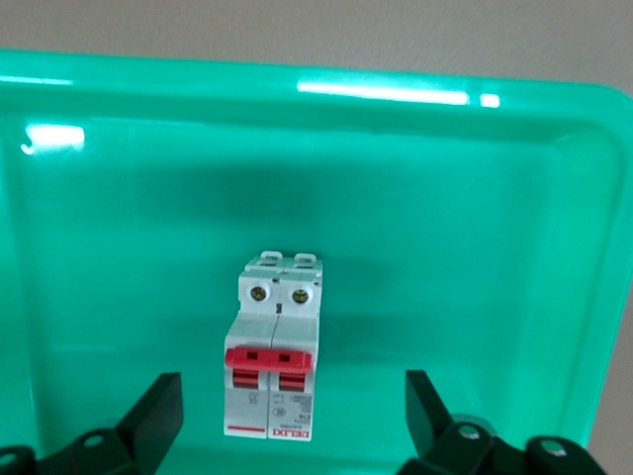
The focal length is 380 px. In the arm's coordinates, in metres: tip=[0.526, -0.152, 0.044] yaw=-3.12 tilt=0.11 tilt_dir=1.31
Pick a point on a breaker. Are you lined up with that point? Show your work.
Breaker: at (274, 346)
Spot straight below the gripper: (293, 378)
Error right in the picture ≈ -0.006 m
Error up in the picture ≈ 0.022 m
Picture right, in the arm's axes = (cos(yaw), sin(yaw)) = (cos(-3.12), sin(-3.12)) = (-1.000, -0.022)
Picture up, in the arm's axes = (-sin(yaw), cos(yaw)) = (0.022, -1.000)
Move = error right × picture right + error up × picture up = -0.006 × (-1.000, -0.022) + 0.022 × (0.022, -1.000) = (0.006, -0.022) m
Target = tip + move = (0.526, -0.152) + (0.006, -0.022) = (0.532, -0.174) m
Length of the move = √(0.006² + (-0.022)²) = 0.023 m
Lined up (within 0.02 m)? 0.023 ≥ 0.02, so no
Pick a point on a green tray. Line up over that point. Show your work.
Green tray: at (120, 198)
Spot straight below the gripper: (293, 378)
Error right in the picture ≈ -0.092 m
Error up in the picture ≈ 0.073 m
Picture right, in the arm's axes = (cos(yaw), sin(yaw)) = (cos(-3.12), sin(-3.12)) = (-1.000, -0.022)
Picture up, in the arm's axes = (-sin(yaw), cos(yaw)) = (0.022, -1.000)
Move = error right × picture right + error up × picture up = -0.092 × (-1.000, -0.022) + 0.073 × (0.022, -1.000) = (0.094, -0.071) m
Target = tip + move = (0.526, -0.152) + (0.094, -0.071) = (0.620, -0.223) m
Length of the move = √(0.094² + (-0.071)²) = 0.118 m
Lined up before the move (within 0.02 m)? 0.118 ≥ 0.02, so no
